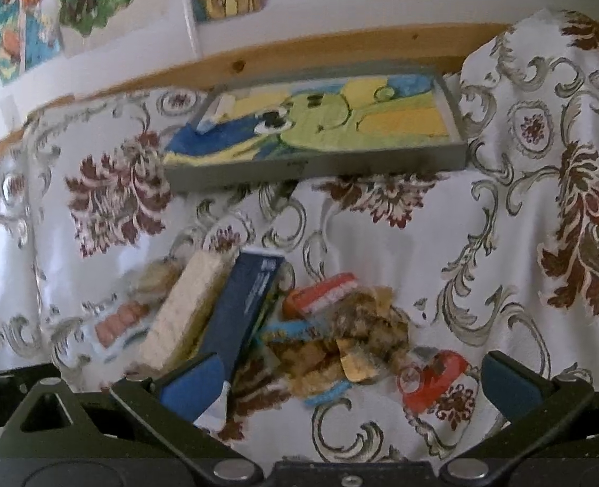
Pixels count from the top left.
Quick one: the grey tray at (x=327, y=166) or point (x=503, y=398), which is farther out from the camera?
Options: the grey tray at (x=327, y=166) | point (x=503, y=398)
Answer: the grey tray at (x=327, y=166)
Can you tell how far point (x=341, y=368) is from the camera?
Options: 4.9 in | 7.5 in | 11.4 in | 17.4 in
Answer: 11.4 in
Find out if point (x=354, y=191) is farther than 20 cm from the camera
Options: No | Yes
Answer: Yes
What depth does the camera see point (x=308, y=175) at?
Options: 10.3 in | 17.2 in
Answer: 17.2 in
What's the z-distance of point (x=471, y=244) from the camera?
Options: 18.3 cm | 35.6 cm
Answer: 35.6 cm
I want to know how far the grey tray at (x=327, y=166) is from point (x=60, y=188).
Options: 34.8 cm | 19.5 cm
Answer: 34.8 cm
